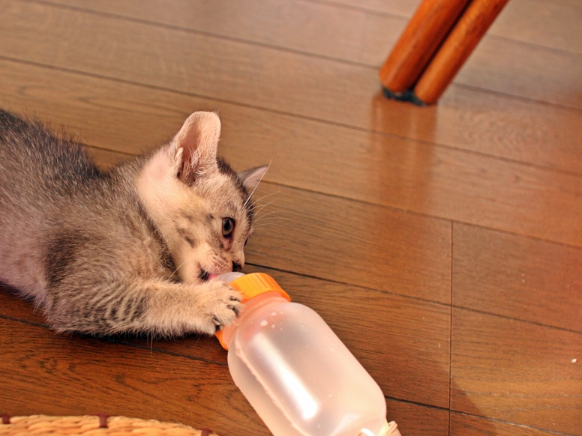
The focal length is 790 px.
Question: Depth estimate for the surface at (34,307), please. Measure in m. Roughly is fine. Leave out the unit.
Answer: 0.47

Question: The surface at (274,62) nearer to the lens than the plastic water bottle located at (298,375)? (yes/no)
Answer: No

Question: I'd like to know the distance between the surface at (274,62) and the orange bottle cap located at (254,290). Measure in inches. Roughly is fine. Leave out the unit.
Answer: 11

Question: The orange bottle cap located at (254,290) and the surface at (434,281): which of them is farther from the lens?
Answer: surface at (434,281)

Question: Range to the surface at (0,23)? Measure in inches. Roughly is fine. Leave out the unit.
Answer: 25

